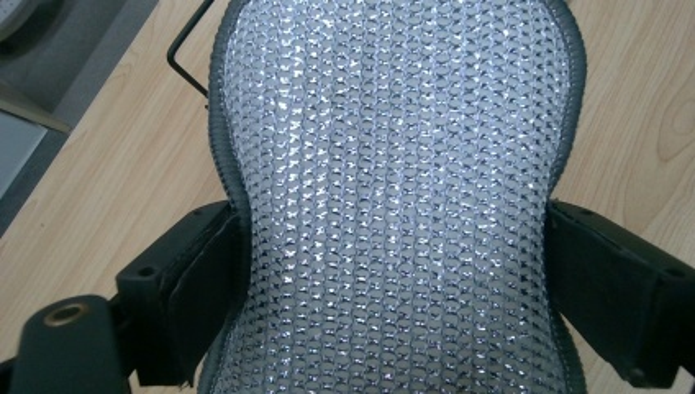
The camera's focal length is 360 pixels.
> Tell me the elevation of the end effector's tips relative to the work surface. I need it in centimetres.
The tips are 14.4 cm up.
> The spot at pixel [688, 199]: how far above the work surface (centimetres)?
It's 0.0 cm up.
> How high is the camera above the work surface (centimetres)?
The camera is at 25.5 cm.
